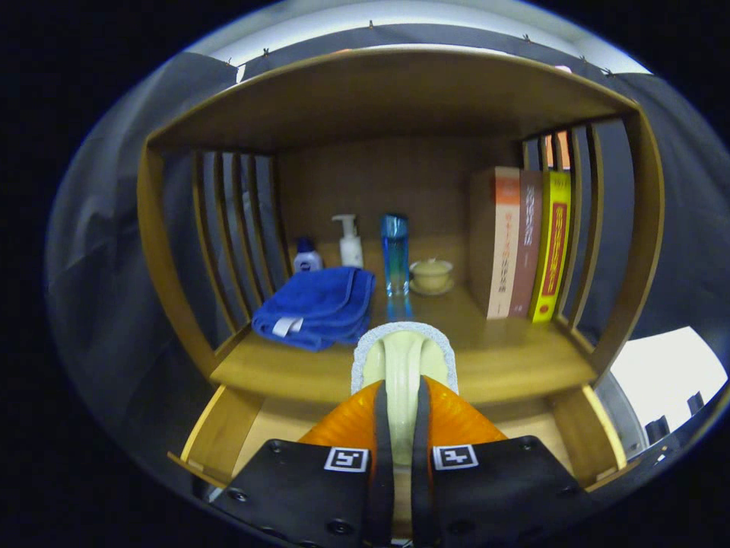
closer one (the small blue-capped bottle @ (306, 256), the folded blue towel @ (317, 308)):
the folded blue towel
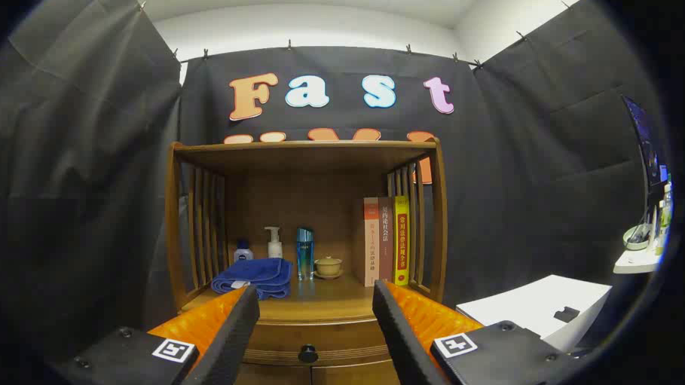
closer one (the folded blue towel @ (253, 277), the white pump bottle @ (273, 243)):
the folded blue towel
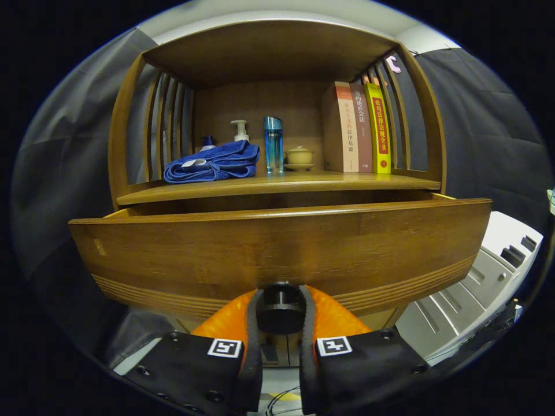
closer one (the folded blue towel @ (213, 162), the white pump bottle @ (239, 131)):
the folded blue towel
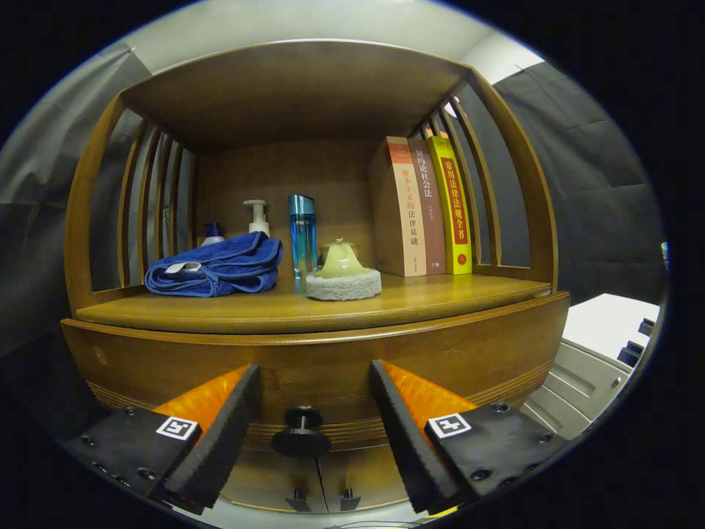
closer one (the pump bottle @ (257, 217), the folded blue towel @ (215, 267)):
the folded blue towel
